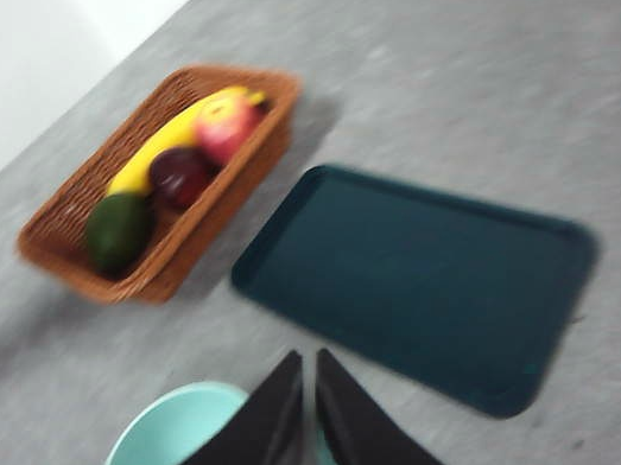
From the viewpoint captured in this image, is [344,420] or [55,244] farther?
[55,244]

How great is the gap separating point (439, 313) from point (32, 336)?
0.396 metres

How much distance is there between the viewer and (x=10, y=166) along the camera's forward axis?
76.2cm

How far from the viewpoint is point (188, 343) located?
460mm

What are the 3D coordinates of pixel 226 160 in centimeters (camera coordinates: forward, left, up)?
(52.8, 8.3, 7.1)

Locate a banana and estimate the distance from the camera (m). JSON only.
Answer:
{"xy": [172, 141], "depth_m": 0.562}

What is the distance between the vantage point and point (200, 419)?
0.376 m

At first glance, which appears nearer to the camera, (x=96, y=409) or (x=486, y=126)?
(x=96, y=409)

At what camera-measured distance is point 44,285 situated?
1.878 feet

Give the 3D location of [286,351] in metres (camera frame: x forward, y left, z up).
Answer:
(0.422, 0.019, -0.095)

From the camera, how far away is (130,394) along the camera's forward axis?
44.6 cm

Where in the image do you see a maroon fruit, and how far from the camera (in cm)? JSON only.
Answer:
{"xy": [179, 176], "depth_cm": 51.4}

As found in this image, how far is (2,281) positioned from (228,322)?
12.16 inches

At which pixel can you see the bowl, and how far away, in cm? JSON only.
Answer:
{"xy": [159, 450], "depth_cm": 37.3}

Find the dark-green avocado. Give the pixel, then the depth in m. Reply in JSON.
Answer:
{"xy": [116, 230], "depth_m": 0.508}

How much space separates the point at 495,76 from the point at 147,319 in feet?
1.358

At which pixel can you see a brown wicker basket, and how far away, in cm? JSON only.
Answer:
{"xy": [73, 210], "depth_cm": 56.8}

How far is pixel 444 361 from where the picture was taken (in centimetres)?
37.2

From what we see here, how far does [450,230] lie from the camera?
439 mm

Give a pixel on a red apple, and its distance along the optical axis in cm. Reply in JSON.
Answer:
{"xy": [225, 131], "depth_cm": 51.9}

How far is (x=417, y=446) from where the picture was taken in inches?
3.18

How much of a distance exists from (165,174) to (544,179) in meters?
0.340

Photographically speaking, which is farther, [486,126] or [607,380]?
[486,126]
